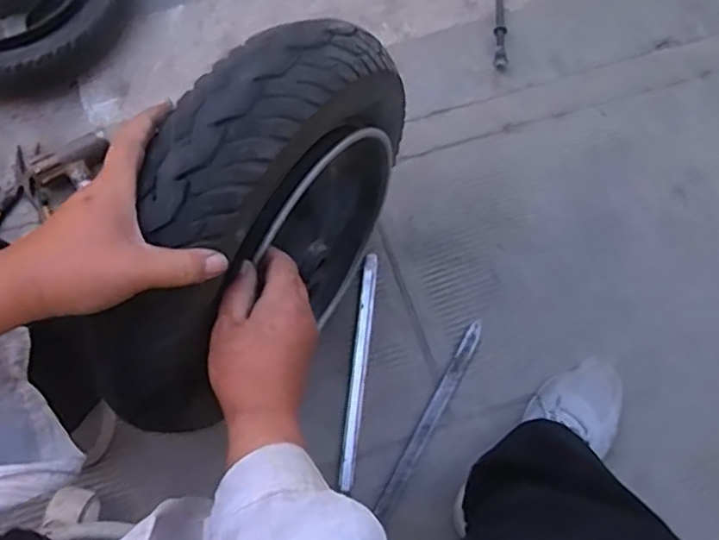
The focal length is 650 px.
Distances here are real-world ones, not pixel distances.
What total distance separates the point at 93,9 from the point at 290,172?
0.527m

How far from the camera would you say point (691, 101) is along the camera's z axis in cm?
88.6

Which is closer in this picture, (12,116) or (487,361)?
(487,361)

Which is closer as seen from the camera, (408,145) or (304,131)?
(304,131)

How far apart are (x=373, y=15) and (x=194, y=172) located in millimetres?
595

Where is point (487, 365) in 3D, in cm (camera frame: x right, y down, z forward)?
(15.2, 11.3, 77.1)

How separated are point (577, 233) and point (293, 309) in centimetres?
48.8

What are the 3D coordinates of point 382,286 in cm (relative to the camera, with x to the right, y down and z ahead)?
(2.8, 2.1, 80.2)

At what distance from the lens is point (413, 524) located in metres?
0.710

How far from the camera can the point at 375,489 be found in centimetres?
73.0

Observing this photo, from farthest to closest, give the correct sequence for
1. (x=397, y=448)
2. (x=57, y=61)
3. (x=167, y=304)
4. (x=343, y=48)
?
(x=57, y=61)
(x=397, y=448)
(x=343, y=48)
(x=167, y=304)

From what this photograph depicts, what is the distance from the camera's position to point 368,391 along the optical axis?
76.8 centimetres

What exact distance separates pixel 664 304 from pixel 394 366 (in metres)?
0.349

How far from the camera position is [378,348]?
781mm

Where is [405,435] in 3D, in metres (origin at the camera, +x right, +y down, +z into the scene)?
(0.053, 0.191, 0.749)

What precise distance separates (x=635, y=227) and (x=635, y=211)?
0.80 inches

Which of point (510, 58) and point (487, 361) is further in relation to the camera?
point (510, 58)

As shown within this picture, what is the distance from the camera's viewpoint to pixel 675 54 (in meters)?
0.901

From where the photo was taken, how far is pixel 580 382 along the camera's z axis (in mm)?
723

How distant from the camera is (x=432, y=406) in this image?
0.754 metres

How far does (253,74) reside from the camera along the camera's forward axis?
1.413 feet

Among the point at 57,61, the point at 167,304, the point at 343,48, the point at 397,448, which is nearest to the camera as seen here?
the point at 167,304

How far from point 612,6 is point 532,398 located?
1.894ft
